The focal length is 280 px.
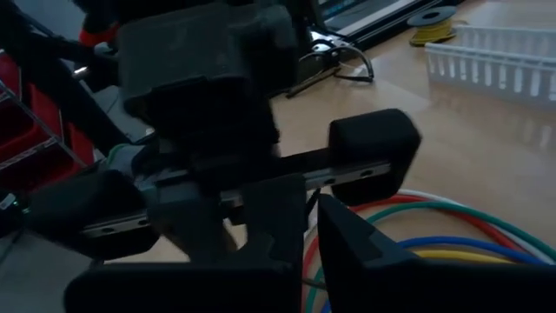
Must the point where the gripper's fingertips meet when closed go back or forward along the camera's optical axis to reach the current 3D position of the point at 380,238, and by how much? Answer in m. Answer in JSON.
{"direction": "back", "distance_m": 0.040}

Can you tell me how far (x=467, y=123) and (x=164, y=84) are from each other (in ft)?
0.94

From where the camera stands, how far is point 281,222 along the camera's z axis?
7.9 centimetres

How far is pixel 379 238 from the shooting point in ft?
0.23

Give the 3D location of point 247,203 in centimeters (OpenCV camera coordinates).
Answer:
(-1.7, 2.3, 13.9)

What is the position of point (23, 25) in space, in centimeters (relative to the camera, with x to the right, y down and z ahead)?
(-34.4, -17.3, 37.1)

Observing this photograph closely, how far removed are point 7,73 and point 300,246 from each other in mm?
2355

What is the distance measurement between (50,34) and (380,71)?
477 mm

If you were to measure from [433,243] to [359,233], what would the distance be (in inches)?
6.12

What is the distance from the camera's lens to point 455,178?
0.23 m

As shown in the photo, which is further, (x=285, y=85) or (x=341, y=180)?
(x=341, y=180)

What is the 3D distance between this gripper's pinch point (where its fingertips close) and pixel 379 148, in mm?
52

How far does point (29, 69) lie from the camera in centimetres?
39.1

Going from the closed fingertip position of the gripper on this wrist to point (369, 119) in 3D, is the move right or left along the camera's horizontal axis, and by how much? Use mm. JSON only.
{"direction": "right", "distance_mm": 35}

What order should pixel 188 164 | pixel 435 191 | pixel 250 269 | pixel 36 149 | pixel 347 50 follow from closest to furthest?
pixel 250 269
pixel 188 164
pixel 435 191
pixel 347 50
pixel 36 149

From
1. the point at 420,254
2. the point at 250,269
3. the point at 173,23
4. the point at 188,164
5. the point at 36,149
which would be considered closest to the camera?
the point at 250,269

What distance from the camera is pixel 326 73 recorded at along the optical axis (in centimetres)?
49.1

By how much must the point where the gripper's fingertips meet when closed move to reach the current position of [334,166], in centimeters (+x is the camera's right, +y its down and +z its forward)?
(1.8, -1.3, 4.3)

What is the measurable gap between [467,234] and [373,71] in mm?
309

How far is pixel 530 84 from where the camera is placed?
248 mm

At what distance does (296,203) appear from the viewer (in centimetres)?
9.3

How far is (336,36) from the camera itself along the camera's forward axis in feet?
1.71

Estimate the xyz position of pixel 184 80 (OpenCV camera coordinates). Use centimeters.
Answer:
(-3.5, -2.8, 10.2)

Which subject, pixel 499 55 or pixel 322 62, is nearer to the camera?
pixel 499 55

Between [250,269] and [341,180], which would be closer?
[250,269]

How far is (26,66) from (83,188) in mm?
381

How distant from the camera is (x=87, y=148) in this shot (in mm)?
2074
